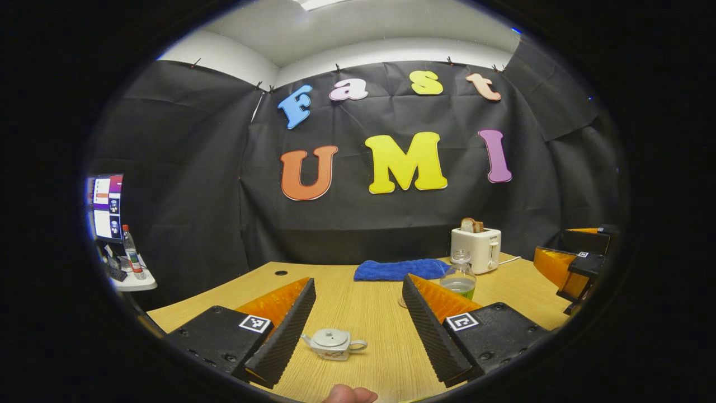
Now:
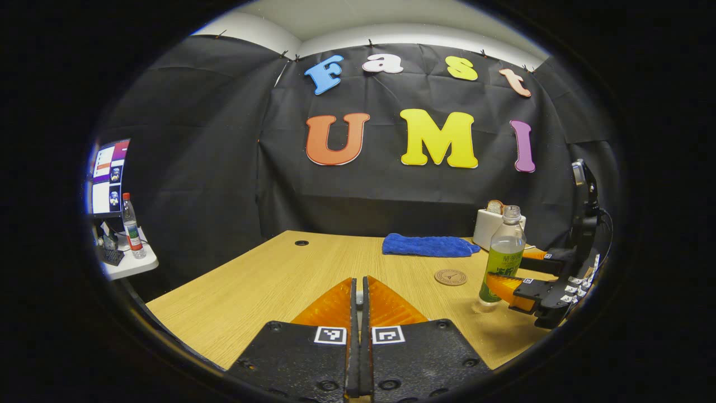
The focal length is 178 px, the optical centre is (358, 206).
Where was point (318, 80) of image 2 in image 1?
[290, 113]
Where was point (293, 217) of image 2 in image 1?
[275, 250]
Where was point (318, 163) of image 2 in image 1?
[293, 199]
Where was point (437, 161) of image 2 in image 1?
[405, 186]
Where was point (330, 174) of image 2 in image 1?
[304, 209]
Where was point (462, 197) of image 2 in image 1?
[434, 219]
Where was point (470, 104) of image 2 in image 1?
[435, 121]
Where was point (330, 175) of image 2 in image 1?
[305, 210]
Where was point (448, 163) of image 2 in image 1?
[416, 187]
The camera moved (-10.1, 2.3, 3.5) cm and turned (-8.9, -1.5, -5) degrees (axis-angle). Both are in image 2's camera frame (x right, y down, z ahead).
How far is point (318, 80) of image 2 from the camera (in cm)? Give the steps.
Match in image 1: (290, 113)
Lens distortion: too large to triangulate
Depth: about 78.7 cm
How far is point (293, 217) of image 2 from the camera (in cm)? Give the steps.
Match in image 1: (275, 250)
Lens distortion: too large to triangulate
Depth: about 85.1 cm
